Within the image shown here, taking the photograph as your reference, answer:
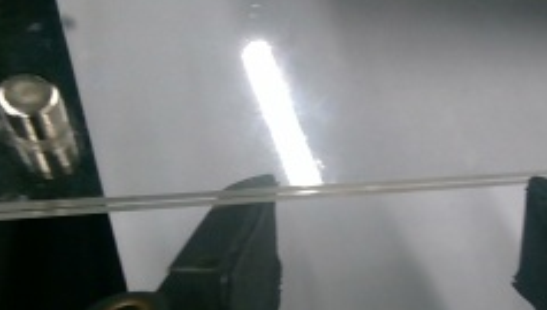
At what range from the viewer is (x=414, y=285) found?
12.0 centimetres

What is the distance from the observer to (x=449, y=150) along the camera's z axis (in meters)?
0.131

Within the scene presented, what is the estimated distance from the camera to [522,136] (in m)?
0.138

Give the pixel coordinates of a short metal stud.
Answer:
[35,127]

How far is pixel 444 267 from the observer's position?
0.402ft

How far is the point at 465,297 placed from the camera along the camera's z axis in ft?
0.390

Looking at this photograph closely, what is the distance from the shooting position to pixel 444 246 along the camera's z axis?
4.94 inches

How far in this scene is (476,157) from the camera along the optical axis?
0.131m
